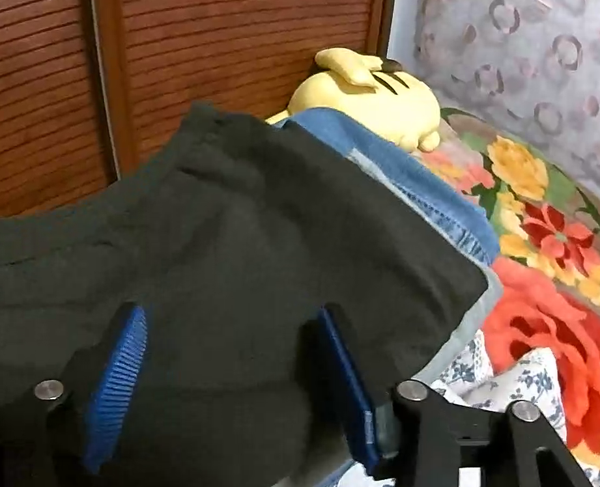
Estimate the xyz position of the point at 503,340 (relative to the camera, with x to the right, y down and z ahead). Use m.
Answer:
(0.323, 0.153, 0.567)

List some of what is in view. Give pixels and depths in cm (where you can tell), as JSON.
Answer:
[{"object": "floral blanket", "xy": [591, 320]}, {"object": "blue jeans", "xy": [415, 170], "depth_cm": 18.9}]

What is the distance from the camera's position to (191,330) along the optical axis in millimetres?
117

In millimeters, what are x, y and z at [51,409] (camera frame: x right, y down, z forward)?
(-45, 33, 62)

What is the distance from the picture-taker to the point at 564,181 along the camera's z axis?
922mm

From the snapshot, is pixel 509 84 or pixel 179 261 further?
pixel 509 84

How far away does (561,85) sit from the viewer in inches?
52.23

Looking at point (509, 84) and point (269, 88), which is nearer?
point (269, 88)

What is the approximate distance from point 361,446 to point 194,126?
0.476 feet

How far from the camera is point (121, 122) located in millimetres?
609

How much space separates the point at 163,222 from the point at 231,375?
0.064 m

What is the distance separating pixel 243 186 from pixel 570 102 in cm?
173.3

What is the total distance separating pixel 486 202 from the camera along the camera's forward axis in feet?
2.741

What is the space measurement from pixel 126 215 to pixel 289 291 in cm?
6.7

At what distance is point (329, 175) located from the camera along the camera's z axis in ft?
0.517

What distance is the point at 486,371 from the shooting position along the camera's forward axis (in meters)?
0.516

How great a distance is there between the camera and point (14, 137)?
19.89 inches

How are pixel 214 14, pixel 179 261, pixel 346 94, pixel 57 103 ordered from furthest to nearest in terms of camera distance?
1. pixel 346 94
2. pixel 214 14
3. pixel 57 103
4. pixel 179 261
